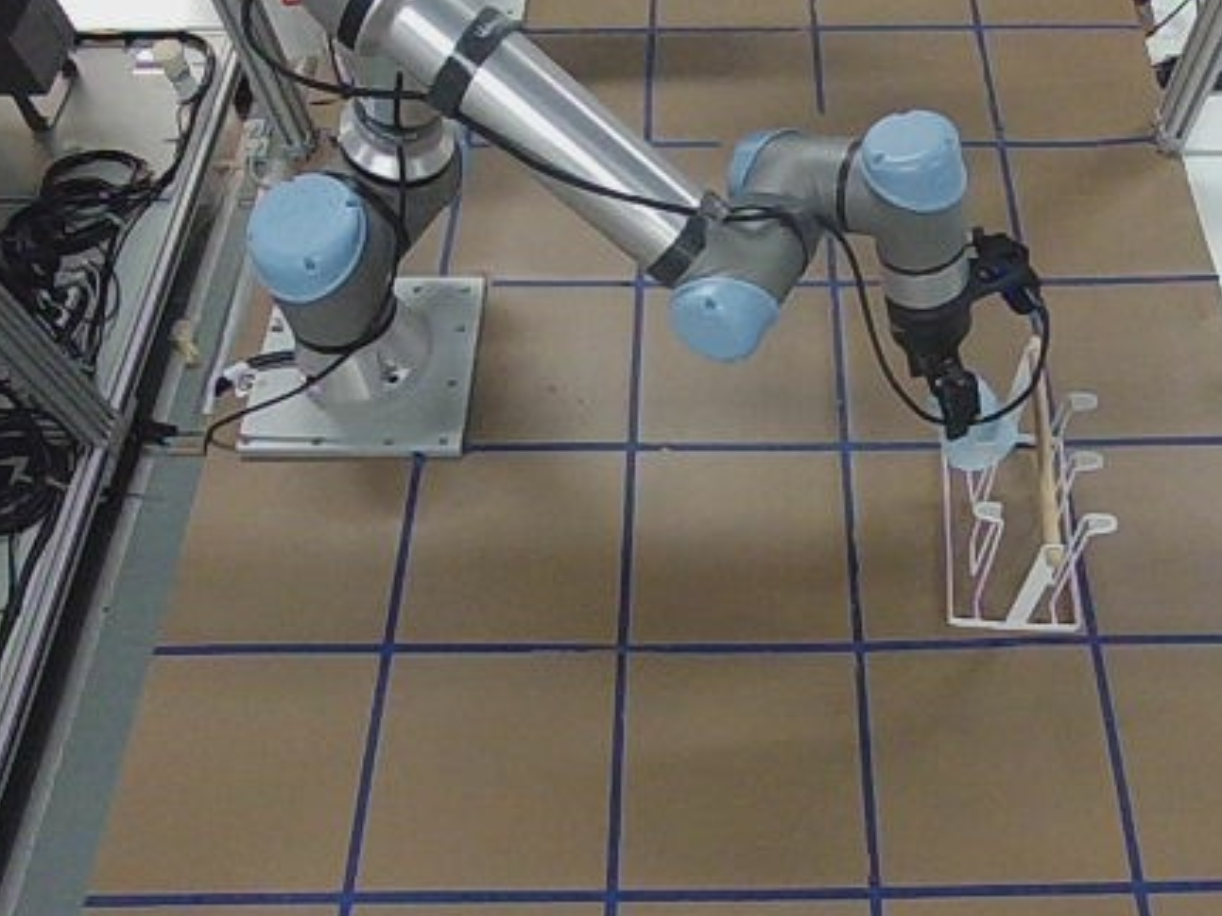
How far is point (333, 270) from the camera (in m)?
1.03
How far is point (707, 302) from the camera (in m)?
0.77
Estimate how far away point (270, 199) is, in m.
1.04
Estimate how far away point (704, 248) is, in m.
0.77
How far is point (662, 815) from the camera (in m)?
0.98
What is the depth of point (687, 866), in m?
0.96
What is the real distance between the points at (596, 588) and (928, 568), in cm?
34.9
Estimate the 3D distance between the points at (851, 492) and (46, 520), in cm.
153.7
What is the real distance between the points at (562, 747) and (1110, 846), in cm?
52.0
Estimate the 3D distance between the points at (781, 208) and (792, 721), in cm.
49.3
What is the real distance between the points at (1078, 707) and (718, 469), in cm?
44.8
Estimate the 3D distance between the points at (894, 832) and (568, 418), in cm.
57.2
